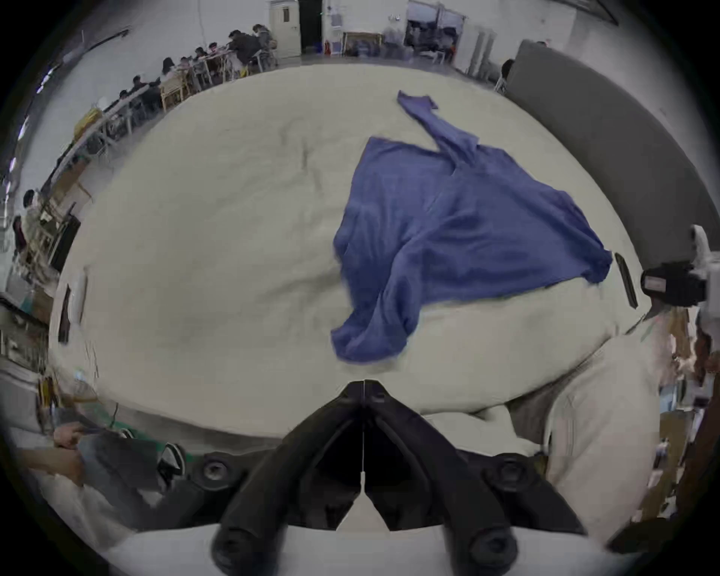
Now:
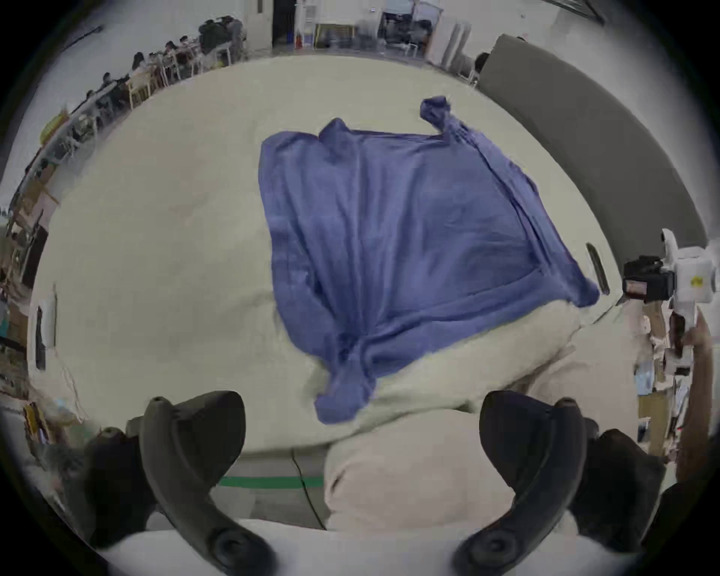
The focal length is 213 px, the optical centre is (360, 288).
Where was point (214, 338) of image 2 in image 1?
[236, 323]
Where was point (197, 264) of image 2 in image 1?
[226, 252]
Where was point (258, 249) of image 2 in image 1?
[286, 240]
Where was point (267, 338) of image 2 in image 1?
[289, 326]
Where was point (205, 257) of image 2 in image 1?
[235, 246]
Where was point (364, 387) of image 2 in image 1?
moved
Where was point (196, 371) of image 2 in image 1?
[215, 353]
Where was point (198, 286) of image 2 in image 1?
[225, 272]
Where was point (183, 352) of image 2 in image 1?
[204, 334]
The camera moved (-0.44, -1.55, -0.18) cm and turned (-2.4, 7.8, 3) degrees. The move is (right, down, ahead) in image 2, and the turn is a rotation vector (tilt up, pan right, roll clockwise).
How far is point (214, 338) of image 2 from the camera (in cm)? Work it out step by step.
Match in image 1: (236, 323)
Lens distortion: too large to triangulate
Depth ≈ 18.2 cm
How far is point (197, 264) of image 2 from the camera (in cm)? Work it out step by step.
Match in image 1: (226, 252)
Lens distortion: too large to triangulate
Depth ≈ 19.7 cm
